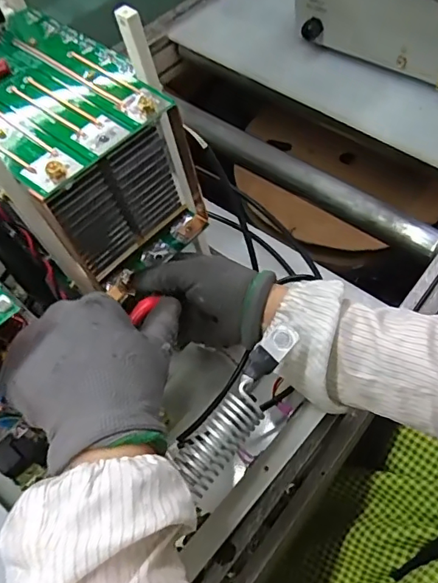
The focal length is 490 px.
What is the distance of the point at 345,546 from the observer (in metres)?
0.549

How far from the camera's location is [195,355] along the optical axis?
52.7cm

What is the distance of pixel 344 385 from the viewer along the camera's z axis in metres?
0.382

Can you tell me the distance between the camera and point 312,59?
785mm

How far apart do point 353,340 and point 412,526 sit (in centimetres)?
27.6

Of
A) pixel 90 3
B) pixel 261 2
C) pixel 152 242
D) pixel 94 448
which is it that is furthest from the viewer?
pixel 90 3

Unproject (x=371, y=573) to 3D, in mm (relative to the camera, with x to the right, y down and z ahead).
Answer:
(182, 337, 533)

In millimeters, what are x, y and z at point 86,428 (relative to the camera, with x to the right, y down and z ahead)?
(-70, 79, 291)

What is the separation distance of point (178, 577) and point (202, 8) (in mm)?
923

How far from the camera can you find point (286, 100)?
2.577 feet

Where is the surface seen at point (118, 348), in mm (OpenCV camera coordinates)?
(-58, 37, 321)

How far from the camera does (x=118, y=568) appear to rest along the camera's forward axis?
10.07 inches

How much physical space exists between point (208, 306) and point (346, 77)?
52.0 centimetres

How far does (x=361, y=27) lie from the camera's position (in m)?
0.752

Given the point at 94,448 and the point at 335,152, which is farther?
the point at 335,152

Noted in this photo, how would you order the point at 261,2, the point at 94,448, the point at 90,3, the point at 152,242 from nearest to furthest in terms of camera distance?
the point at 94,448 < the point at 152,242 < the point at 261,2 < the point at 90,3

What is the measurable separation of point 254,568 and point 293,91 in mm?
658

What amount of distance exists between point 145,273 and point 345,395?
0.646ft

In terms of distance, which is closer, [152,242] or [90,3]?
[152,242]

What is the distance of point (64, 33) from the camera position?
0.435 m

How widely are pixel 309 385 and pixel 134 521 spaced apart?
0.594 ft

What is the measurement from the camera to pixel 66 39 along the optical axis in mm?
431
